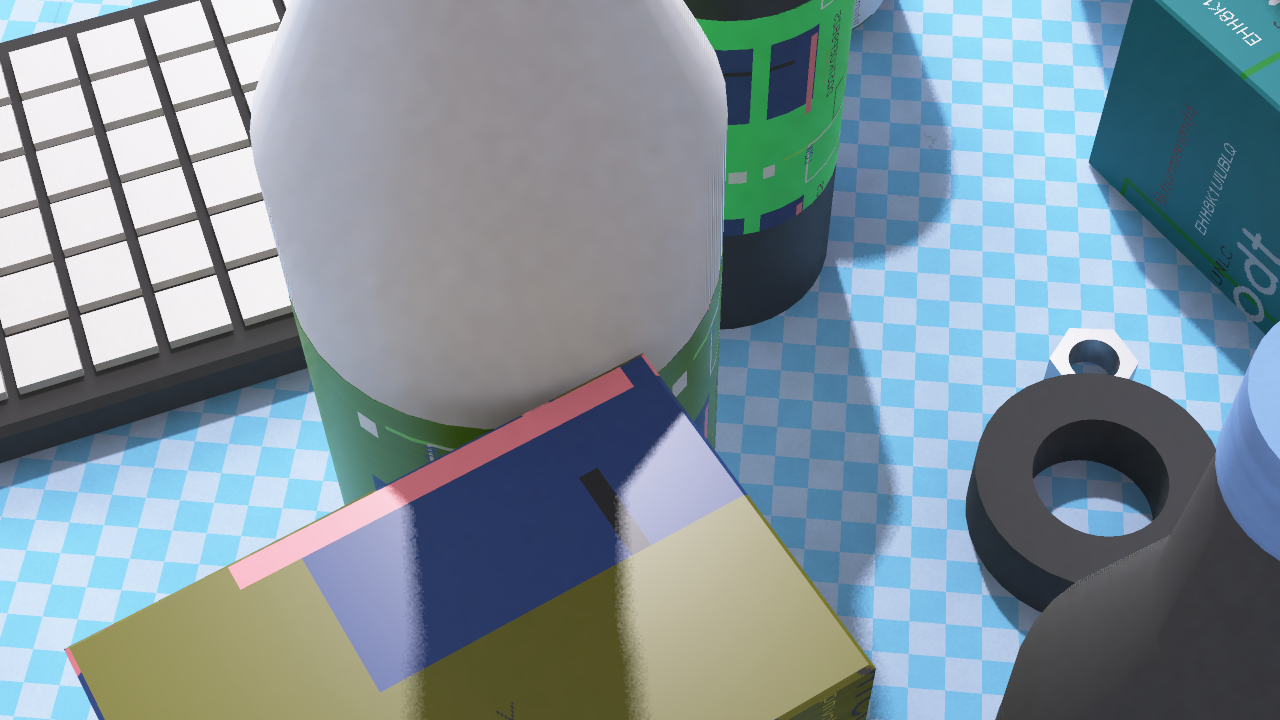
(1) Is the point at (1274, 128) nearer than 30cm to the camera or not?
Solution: No.
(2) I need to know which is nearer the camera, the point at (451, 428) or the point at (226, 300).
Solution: The point at (451, 428).
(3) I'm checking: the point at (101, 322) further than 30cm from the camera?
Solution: Yes.
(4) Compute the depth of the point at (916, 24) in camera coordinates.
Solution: Looks like 58.2cm.
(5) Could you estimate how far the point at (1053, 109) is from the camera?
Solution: Roughly 56.3cm.
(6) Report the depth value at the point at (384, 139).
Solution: 28.8cm from the camera.
